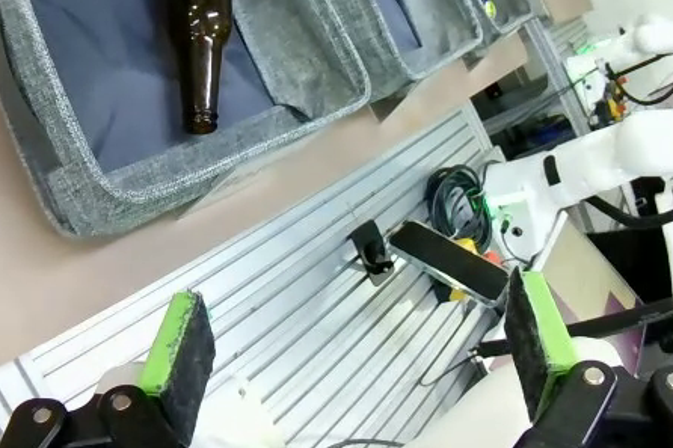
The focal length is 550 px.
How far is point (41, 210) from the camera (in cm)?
34.0
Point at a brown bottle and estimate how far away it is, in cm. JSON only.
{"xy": [198, 23], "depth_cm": 41.4}
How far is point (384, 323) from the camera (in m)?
0.722
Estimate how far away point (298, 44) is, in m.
0.510
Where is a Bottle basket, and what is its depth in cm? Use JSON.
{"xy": [36, 68], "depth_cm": 28.7}
